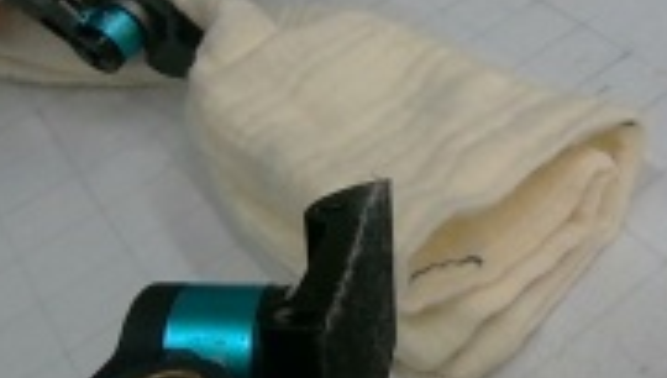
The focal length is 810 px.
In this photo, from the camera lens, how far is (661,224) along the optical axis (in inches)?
7.08

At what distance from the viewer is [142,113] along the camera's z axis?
258 mm

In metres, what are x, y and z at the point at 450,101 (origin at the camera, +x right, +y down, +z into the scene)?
(0.028, -0.020, 0.188)

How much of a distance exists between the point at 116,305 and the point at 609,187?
0.123 m

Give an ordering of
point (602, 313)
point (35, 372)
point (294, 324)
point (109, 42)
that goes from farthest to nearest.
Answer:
point (109, 42) → point (35, 372) → point (602, 313) → point (294, 324)

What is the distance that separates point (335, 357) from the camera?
0.078 meters

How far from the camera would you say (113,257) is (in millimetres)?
219

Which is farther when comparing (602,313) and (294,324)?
(602,313)

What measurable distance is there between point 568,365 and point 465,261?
3.1cm

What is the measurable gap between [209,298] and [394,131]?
110 mm

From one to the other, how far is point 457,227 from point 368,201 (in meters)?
0.070

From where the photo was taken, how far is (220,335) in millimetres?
80

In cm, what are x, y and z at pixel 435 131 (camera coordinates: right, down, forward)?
(2.4, -1.3, 18.4)

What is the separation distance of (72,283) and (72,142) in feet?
0.186

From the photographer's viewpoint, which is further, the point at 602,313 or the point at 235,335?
the point at 602,313

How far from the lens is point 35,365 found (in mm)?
202

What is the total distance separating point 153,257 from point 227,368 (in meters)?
0.147

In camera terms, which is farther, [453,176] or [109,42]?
[109,42]

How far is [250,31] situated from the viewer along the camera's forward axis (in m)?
0.220

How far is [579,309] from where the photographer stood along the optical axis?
0.560 ft

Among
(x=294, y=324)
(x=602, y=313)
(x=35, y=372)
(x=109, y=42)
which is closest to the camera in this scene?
(x=294, y=324)

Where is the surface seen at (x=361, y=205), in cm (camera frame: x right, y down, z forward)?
(0.4, 0.2, 9.9)

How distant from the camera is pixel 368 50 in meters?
0.207
